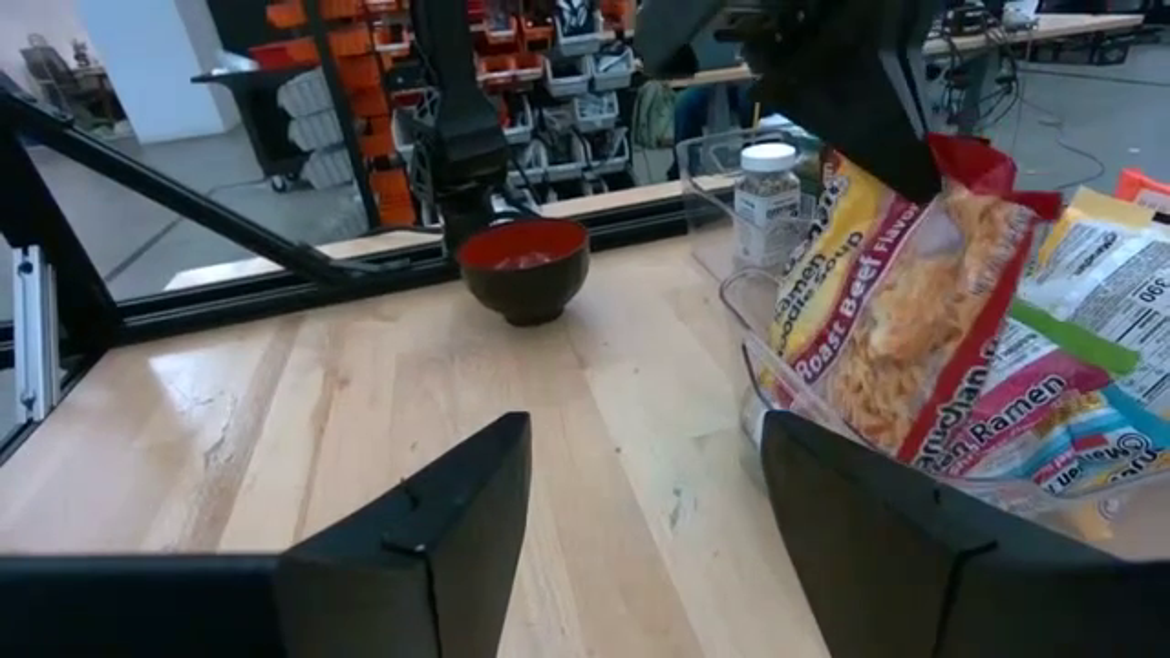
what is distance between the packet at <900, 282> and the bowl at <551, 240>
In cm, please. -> 35.3
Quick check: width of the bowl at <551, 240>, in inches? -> 4.0
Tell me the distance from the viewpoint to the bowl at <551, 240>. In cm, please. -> 53.7
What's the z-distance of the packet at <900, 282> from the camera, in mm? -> 226
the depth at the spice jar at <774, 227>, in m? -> 0.492
